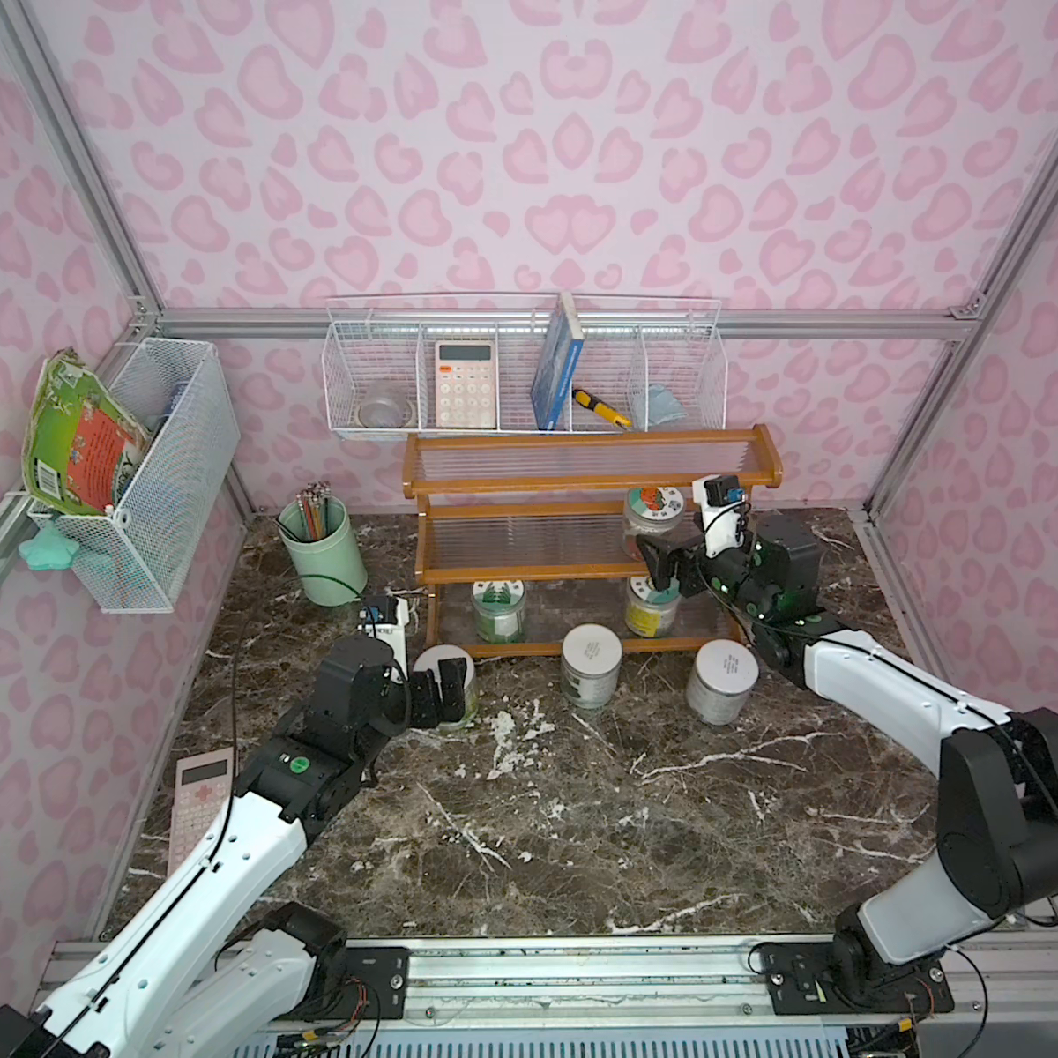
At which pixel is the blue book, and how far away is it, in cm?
(554, 373), 90.5 cm
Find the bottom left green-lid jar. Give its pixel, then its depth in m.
(498, 605), 0.974 m
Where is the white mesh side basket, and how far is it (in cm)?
(132, 556), 74.0 cm
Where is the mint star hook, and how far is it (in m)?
(50, 550), 0.637 m
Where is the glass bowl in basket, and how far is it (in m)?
(376, 412), 0.980 m
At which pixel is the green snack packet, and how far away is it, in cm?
(82, 441), 75.2 cm
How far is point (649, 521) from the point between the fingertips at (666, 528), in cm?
2.8
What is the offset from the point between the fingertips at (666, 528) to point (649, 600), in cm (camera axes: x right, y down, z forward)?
-0.6, 10.2, 9.6
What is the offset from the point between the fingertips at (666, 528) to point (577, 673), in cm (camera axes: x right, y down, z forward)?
-11.7, 19.8, 3.4
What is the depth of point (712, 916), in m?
0.80
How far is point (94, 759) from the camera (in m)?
0.86
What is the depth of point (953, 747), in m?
0.47
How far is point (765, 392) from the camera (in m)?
1.09
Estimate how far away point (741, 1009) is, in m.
0.74
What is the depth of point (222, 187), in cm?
85.0
